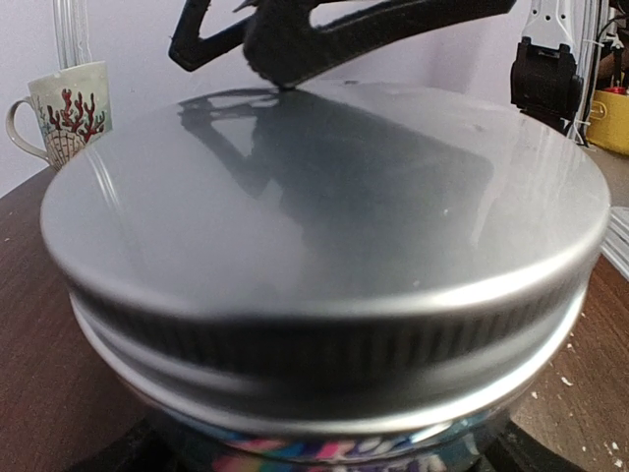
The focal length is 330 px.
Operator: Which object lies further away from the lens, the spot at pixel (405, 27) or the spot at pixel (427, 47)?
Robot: the spot at pixel (427, 47)
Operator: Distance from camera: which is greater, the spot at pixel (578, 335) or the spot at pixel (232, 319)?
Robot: the spot at pixel (578, 335)
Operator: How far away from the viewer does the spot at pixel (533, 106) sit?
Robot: 31.7cm
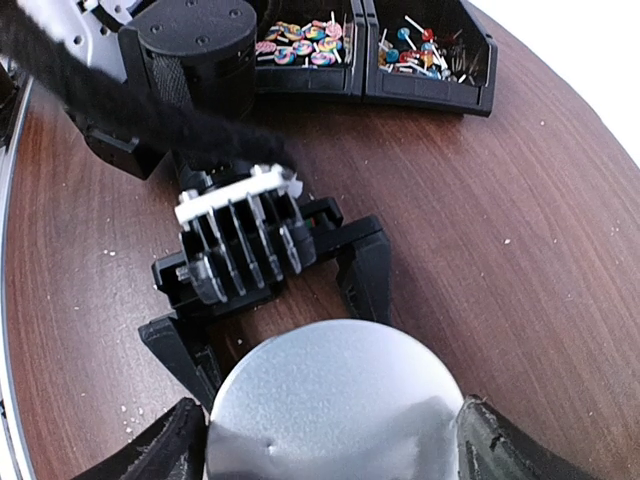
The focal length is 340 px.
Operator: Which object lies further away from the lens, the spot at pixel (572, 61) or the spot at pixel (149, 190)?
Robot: the spot at pixel (572, 61)
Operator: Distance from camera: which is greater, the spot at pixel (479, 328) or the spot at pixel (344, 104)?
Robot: the spot at pixel (344, 104)
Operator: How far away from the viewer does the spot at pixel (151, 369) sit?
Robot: 19.2cm
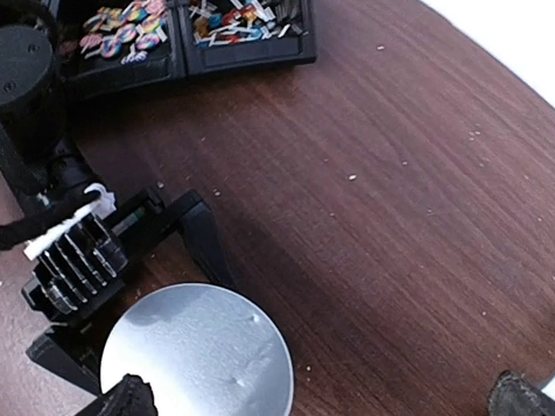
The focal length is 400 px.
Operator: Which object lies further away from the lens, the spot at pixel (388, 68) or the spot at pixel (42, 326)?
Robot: the spot at pixel (388, 68)
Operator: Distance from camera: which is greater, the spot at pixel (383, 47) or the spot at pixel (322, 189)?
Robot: the spot at pixel (383, 47)
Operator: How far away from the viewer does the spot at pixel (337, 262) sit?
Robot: 29.6cm
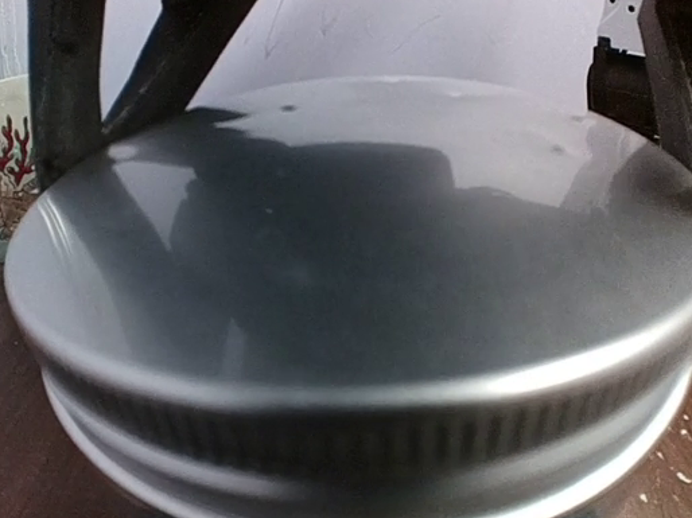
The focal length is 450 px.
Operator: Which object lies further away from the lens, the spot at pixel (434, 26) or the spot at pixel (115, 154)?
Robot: the spot at pixel (434, 26)
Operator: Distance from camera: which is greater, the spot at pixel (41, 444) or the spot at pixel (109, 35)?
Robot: the spot at pixel (109, 35)
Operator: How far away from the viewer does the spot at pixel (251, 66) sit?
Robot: 53.4cm
